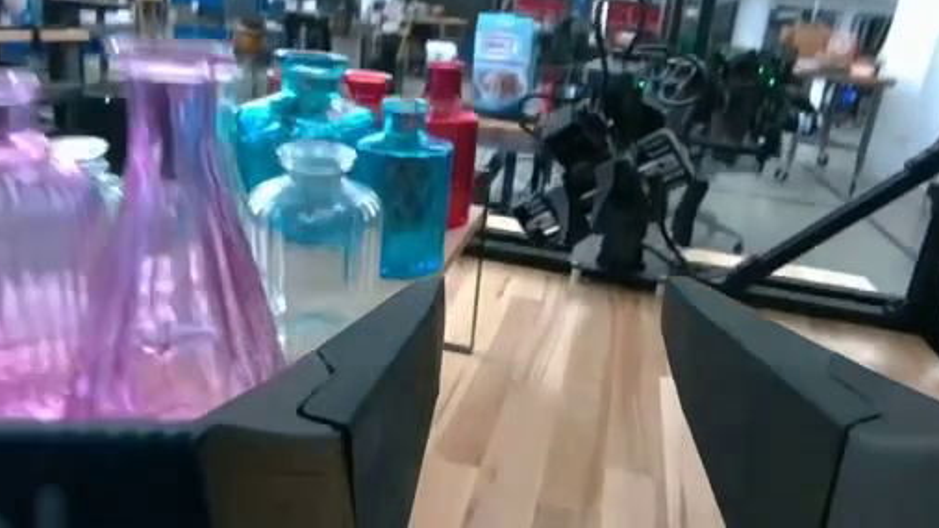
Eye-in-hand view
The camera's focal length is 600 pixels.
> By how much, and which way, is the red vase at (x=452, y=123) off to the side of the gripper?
Left: 5.2 cm
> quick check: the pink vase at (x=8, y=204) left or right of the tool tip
Left
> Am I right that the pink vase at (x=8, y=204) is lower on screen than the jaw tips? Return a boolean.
False
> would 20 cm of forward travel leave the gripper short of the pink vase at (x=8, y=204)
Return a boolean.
False
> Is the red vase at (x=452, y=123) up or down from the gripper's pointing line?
Down
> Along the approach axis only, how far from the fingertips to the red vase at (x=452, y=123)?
34.2 cm
